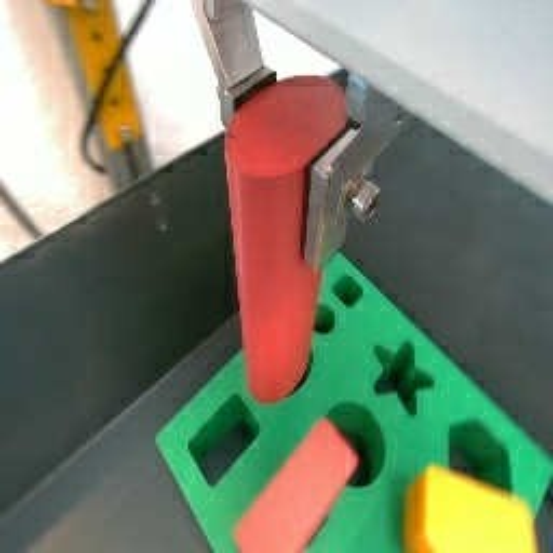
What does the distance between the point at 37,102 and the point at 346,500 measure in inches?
12.99

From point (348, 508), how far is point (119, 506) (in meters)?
0.20

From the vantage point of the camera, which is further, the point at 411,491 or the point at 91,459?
the point at 91,459

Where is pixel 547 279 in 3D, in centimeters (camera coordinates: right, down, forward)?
(25.2, 0.2, 30.4)

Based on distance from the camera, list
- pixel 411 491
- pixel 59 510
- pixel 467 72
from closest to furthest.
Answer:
pixel 467 72 < pixel 411 491 < pixel 59 510

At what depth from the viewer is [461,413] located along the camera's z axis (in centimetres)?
28.8

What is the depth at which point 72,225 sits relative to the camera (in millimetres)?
251

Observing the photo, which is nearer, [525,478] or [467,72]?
[467,72]

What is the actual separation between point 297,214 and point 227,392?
0.644ft

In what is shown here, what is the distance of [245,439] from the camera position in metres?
0.32

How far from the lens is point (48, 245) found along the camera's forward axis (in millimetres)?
243

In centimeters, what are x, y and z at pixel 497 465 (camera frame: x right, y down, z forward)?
(19.3, 12.0, 28.2)

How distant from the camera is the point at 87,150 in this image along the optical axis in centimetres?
30.3

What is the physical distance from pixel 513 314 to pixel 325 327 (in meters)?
0.18

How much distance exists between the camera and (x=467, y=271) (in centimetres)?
34.1

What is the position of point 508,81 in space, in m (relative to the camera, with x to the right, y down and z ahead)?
(0.043, -0.026, 0.060)

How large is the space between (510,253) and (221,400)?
29.0 cm

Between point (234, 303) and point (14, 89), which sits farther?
point (234, 303)

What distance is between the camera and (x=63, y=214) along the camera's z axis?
0.31m

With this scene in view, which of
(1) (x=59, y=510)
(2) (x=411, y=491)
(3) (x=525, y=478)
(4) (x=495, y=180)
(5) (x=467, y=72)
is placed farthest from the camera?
(4) (x=495, y=180)

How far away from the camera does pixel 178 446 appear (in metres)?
0.27

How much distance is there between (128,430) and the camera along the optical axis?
0.32m

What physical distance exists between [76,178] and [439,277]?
14.51 inches
